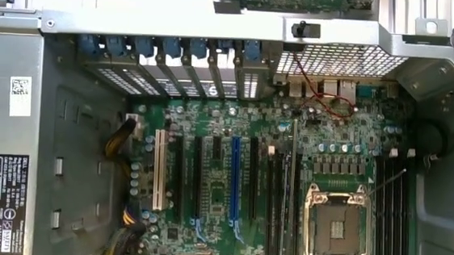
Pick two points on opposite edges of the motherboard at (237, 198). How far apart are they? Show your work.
Physical size ≈ 30.8 cm
Opposite edges: (134, 198), (407, 200)
Size in the image = √((407 − 134)² + (200 − 198)²) = 273 px
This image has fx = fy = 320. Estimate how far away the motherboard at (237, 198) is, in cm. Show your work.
Depth = focal length × physical size ÷ size in the image = 320 × 30.8 ÷ 273 = 36.1 cm
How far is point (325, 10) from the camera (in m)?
0.357
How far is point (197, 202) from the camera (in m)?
0.344
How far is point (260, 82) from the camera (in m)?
0.291
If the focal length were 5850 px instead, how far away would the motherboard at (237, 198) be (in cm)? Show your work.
Depth = focal length × physical size ÷ size in the image = 5850 × 30.8 ÷ 273 = 660.0 cm
